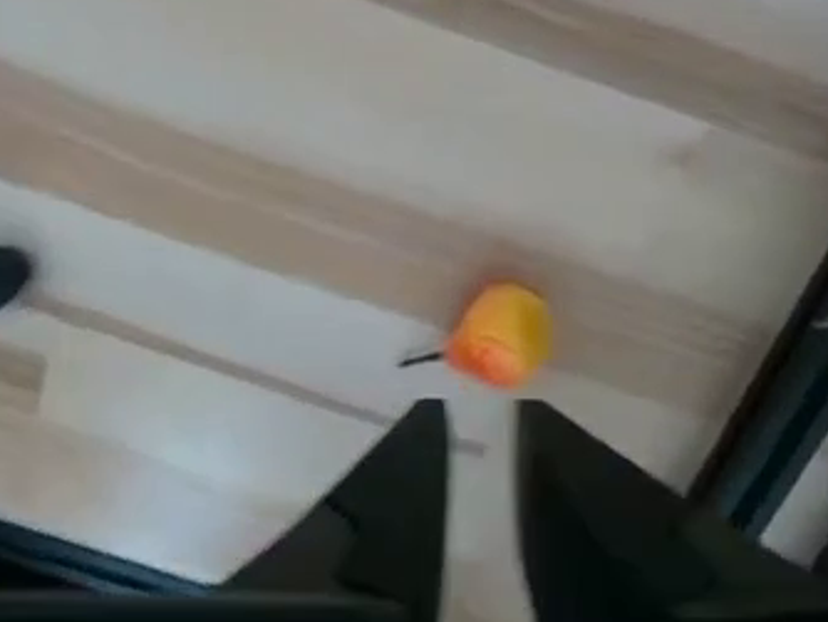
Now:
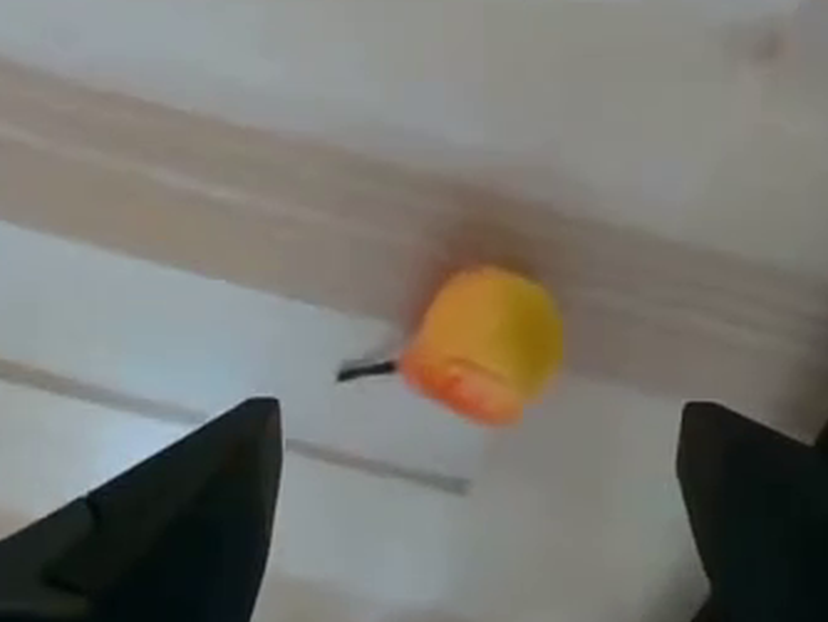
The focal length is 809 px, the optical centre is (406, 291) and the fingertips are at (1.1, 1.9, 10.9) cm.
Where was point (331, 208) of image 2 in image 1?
[406, 245]
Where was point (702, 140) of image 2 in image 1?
[643, 214]
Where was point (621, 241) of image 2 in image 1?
[593, 275]
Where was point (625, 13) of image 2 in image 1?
[593, 134]
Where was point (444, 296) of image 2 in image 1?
[477, 303]
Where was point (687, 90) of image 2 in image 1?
[633, 183]
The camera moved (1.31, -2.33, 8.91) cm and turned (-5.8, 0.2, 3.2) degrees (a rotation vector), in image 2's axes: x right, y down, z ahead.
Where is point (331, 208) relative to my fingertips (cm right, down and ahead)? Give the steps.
In image 1: (406, 245)
Lens distortion: small
Corrected for the turn = (406, 245) rotated by (5.8, -0.2, -3.2) degrees = (398, 162)
Shift in x = 398 - 331 = 67 px
Pixels from centre = 398 - 406 = -8 px
Depth = (focal length * move right - pixels from centre * move ahead) / shift = (809 * 1.31 - (-8) * 8.91) / 67 = (1059.79 - (-71.28)) / 67 = 1131.07 / 67 = 16.9 cm
Right of the camera = (x - centre x) * depth / focal length = (331 - 406) * 16.9 / 809 = -1.6 cm
Down from the camera = (y - centre y) * depth / focal length = (208 - 291) * 16.9 / 809 = -1.7 cm
From the fingertips = (right, down, depth) - fingertips = (-1.6, -1.7, 16.9) - (1.1, 1.9, 10.9) = (-2.7, -3.6, 6.0) cm
If I closed now, would that point be between the fingertips? no
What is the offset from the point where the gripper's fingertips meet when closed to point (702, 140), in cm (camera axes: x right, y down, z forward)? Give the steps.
In image 1: (643, 214)
Lens distortion: small
Corrected for the turn = (643, 214) rotated by (5.8, -0.2, -3.2) degrees = (637, 117)
Shift in x = 637 - 702 = -65 px
Pixels from centre = 637 - 406 = 231 px
Depth = (focal length * move right - pixels from centre * move ahead) / shift = (809 * 1.31 - 231 * 8.91) / (-65) = (1059.79 - 2058.21) / (-65) = -998.42 / (-65) = 15.4 cm
Right of the camera = (x - centre x) * depth / focal length = (702 - 406) * 15.4 / 809 = 5.6 cm
Down from the camera = (y - centre y) * depth / focal length = (140 - 291) * 15.4 / 809 = -2.9 cm
From the fingertips = (right, down, depth) - fingertips = (5.6, -2.9, 15.4) - (1.1, 1.9, 10.9) = (4.5, -4.8, 4.5) cm
If I closed now, would that point be between the fingertips? no
